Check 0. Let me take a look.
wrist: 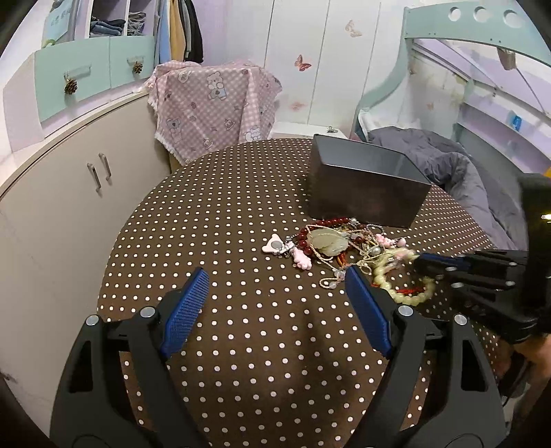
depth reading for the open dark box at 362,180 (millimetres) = 199
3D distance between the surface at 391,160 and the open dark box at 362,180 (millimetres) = 113
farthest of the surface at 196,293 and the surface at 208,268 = surface at 208,268
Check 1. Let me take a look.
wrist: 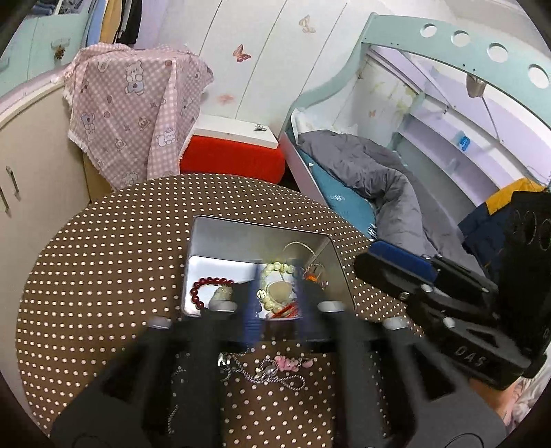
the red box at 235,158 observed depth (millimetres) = 1287
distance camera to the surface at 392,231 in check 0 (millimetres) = 232
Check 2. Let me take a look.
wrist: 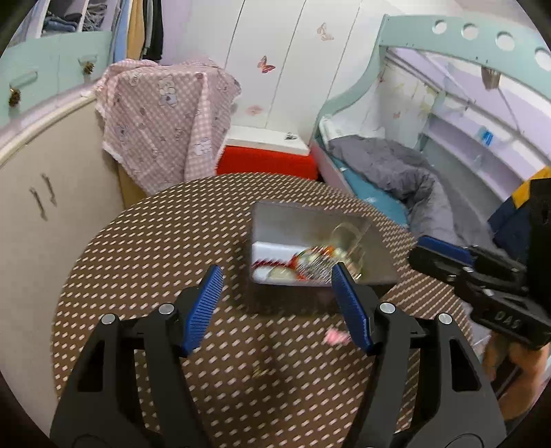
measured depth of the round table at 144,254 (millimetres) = 197
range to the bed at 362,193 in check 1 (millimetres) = 1126
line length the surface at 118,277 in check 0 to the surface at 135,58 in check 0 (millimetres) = 1003
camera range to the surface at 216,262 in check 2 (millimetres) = 219
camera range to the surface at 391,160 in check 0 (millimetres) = 269
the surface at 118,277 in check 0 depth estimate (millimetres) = 147
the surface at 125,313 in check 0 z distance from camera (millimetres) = 124
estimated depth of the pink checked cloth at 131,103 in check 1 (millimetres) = 571
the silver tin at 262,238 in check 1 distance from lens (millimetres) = 209
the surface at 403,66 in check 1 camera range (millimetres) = 1262
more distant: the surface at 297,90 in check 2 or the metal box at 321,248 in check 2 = surface at 297,90 in check 2
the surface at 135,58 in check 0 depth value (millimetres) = 595
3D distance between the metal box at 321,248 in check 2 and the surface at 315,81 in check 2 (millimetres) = 1482
